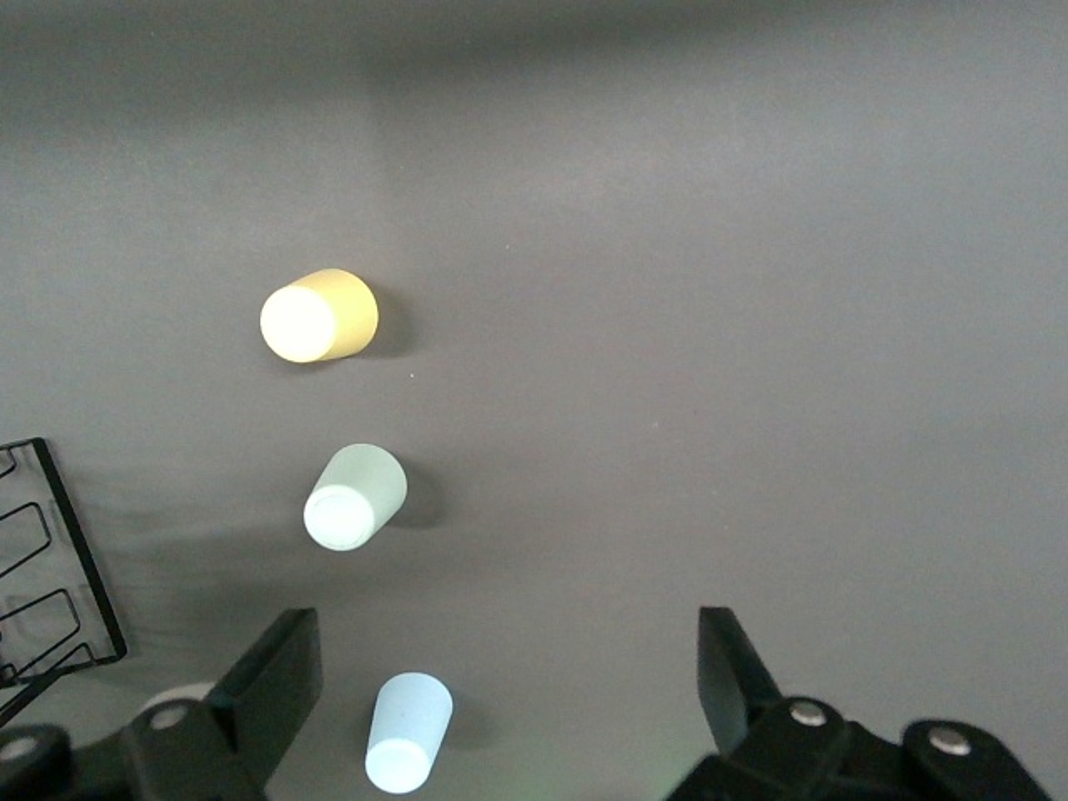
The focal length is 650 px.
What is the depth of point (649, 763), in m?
0.670
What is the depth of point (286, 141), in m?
0.526
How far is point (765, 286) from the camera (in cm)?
55.9
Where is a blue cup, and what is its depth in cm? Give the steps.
Position in the image: (409, 731)
Edges: (370, 721), (442, 745)
Size in pixels = sqrt((442 - 370)^2 + (745 - 721)^2) = 76 px
Physical size: about 6.9 cm
Depth = focal length * physical size / size in pixels = 650 * 6.9 / 76 = 59.0 cm
